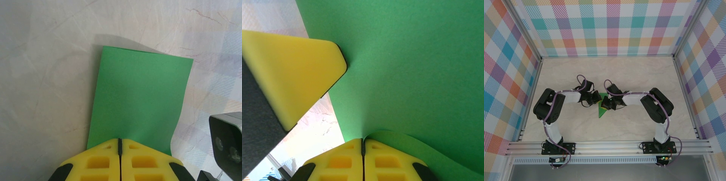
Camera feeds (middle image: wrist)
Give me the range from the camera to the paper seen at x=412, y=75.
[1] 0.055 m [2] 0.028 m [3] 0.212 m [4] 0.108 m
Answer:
1
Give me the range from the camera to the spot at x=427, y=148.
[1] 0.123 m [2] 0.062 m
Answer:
2
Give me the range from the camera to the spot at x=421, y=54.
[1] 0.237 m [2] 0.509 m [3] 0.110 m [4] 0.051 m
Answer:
4
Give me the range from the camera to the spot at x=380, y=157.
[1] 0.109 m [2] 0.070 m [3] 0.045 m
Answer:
2
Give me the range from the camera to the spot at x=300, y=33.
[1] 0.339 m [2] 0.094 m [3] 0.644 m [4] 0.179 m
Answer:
2
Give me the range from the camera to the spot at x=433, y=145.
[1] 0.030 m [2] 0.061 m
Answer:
2
